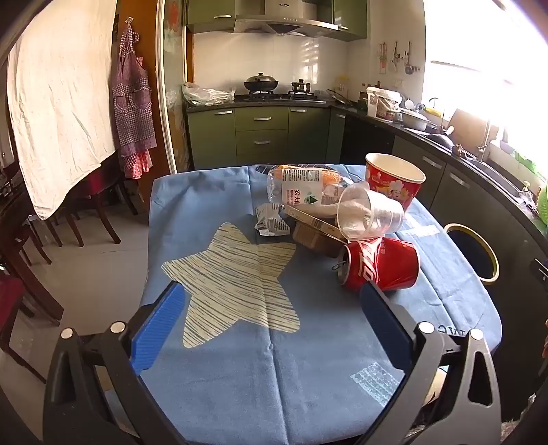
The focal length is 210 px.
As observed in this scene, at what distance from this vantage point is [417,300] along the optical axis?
24.2cm

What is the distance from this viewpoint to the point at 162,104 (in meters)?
0.934

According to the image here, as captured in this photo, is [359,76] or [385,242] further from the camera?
[359,76]

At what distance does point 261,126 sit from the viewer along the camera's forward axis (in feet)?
5.528

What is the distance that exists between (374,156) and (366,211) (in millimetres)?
227

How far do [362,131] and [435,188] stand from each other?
0.728 m

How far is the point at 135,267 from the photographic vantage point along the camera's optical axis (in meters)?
1.168

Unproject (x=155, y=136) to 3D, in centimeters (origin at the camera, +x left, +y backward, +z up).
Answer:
(69.8, -104.7, 53.0)

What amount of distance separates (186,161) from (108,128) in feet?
2.695

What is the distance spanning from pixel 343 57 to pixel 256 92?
46.96 inches

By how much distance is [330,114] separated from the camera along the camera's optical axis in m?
1.693

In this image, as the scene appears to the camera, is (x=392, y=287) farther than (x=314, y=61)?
No

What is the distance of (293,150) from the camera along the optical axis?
188.1cm

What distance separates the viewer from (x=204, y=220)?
1.266 feet

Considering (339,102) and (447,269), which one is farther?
(339,102)

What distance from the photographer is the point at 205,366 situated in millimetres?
184

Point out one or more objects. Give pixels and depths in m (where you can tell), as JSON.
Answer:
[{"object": "red soda can", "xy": [380, 264], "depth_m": 0.240}, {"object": "cardboard box", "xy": [315, 236], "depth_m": 0.269}, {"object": "plastic bottle", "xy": [301, 188], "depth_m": 0.337}, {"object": "crumpled wrapper", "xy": [271, 221], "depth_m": 0.334}, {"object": "blue tablecloth", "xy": [240, 359], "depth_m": 0.194}, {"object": "clear plastic cup", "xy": [370, 216]}]

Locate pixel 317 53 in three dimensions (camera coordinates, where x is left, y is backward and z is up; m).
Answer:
(-0.501, -1.718, 1.896)
